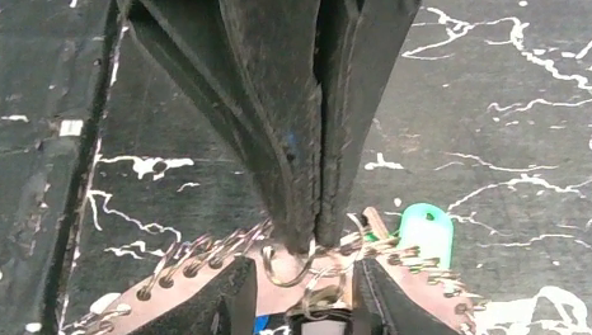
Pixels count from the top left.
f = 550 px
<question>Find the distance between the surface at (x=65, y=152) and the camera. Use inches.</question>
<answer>10.3 inches.</answer>
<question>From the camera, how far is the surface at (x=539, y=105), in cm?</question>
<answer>26.2 centimetres.</answer>
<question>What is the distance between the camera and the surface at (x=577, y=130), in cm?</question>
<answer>25.5 centimetres.</answer>
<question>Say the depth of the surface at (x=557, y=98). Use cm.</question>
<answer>26.4 centimetres.</answer>
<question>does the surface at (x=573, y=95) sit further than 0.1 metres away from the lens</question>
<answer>Yes.</answer>
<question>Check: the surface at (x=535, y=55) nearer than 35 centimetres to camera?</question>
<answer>Yes.</answer>
